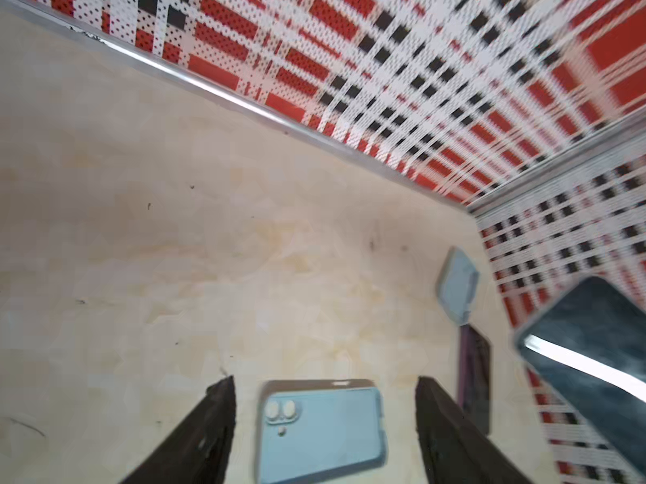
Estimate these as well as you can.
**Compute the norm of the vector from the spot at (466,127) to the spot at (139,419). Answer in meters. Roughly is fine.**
The distance of the spot at (466,127) from the spot at (139,419) is about 0.61m.

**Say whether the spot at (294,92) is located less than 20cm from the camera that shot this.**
no

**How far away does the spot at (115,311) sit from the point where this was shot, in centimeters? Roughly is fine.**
The spot at (115,311) is at a depth of 23cm.

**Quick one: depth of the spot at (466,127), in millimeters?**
Relative to the camera, the spot at (466,127) sits at a depth of 518mm.

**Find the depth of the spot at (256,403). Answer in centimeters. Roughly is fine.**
In camera coordinates, the spot at (256,403) has a depth of 26cm.

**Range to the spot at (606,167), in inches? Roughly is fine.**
The spot at (606,167) is at a depth of 21in.

